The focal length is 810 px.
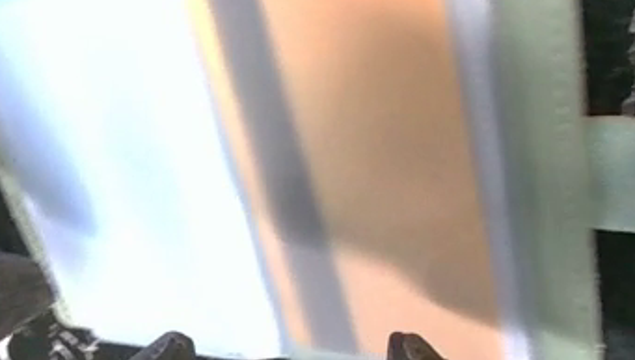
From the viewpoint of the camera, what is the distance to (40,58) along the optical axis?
0.627 feet

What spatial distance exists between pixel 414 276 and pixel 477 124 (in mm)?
37

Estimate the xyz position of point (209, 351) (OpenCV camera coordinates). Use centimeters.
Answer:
(-2.9, 4.6, 21.1)

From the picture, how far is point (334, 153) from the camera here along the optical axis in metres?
0.160

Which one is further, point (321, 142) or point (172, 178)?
point (172, 178)

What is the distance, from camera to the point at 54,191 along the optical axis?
0.208 metres

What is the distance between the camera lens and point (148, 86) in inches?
6.98

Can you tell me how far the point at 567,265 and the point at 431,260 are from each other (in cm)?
2.6

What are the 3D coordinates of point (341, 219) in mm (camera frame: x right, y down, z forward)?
(5, 8, 167)

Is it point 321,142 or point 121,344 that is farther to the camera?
point 121,344

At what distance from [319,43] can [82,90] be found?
2.57 inches

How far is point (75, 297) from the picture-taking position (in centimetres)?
22.7

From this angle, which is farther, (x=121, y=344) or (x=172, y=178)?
(x=121, y=344)

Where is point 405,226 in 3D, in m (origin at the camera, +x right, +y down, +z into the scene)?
(0.017, 0.009, 0.160)

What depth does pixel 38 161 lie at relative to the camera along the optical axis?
0.676 ft

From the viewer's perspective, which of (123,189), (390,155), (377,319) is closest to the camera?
(390,155)

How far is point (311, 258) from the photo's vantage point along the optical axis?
0.576ft

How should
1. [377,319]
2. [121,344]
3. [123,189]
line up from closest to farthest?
[377,319] → [123,189] → [121,344]

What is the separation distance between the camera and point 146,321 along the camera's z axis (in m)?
0.216

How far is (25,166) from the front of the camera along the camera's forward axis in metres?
0.211

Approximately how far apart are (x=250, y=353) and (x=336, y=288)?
39 millimetres

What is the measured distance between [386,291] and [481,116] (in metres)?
0.047

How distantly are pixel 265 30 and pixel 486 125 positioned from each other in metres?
0.046
